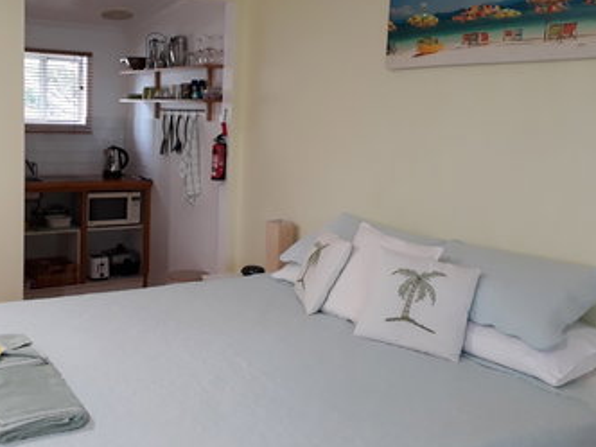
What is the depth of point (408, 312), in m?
2.344
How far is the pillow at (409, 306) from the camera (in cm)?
240.4
